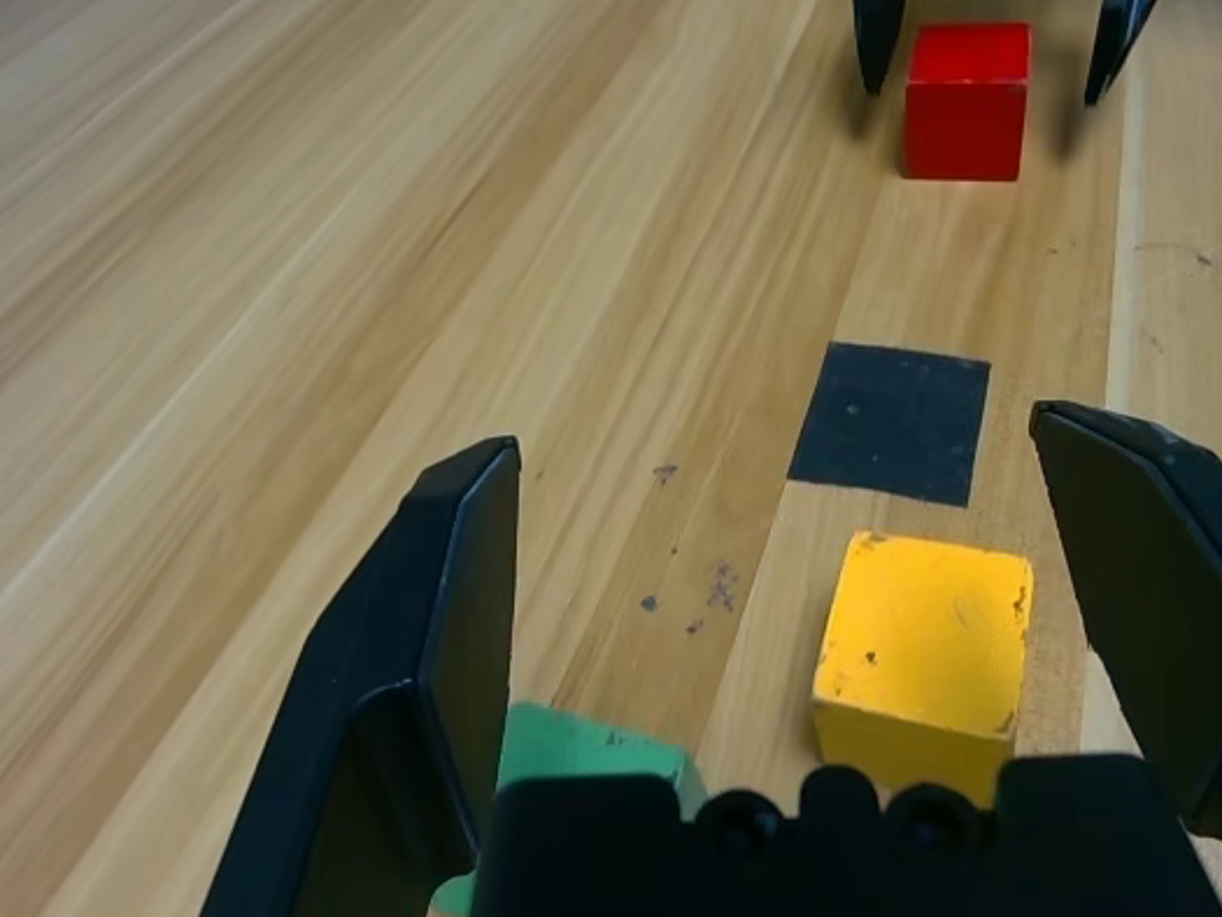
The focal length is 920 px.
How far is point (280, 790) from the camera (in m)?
0.067
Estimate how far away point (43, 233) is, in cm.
40.1
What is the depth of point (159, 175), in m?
0.417
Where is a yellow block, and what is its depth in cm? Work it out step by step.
Pixel: (922, 650)
Edges: (821, 648), (1020, 684)
Size in pixels = sqrt((1020 - 821)^2 + (684 - 648)^2) = 202 px
True size ≈ 3.8 cm
Distance from the camera = focal length * true size / size in pixels = 920 * 3.8 / 202 = 17.3 cm
